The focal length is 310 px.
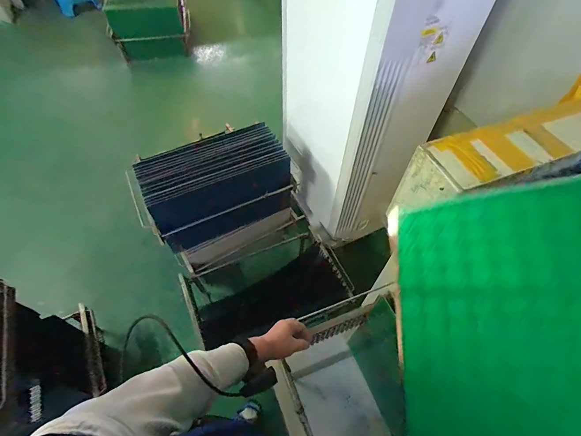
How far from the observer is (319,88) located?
1.385 m

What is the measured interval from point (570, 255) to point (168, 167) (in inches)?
47.63

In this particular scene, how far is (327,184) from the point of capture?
1587mm

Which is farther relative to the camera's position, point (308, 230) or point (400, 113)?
point (308, 230)

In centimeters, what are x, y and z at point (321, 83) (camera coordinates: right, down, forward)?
(13.4, -58.8, 136.9)

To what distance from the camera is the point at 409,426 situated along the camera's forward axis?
458mm

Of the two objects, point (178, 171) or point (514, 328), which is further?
point (178, 171)

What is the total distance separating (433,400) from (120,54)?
109.58 inches

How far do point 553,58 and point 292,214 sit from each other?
112.0 cm

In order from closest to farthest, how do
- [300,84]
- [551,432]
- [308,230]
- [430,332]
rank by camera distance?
[551,432] → [430,332] → [300,84] → [308,230]

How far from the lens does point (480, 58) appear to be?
3.421 ft

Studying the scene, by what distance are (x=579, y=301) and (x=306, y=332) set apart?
50.7 centimetres

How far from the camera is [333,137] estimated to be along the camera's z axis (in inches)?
61.55

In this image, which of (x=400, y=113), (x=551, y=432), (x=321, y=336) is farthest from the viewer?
(x=400, y=113)

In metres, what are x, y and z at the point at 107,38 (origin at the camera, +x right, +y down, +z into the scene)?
(-1.318, -1.293, 2.249)

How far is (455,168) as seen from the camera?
0.646 meters

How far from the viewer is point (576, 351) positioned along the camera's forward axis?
0.360 m

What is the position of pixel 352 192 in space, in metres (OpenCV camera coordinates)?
(0.259, -0.106, 1.307)

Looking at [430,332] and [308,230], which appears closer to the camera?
[430,332]

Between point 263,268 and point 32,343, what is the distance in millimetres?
953

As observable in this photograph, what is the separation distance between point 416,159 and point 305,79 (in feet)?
2.670

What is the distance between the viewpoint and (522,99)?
1.008 m

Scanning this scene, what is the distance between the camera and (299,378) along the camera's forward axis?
3.113 feet
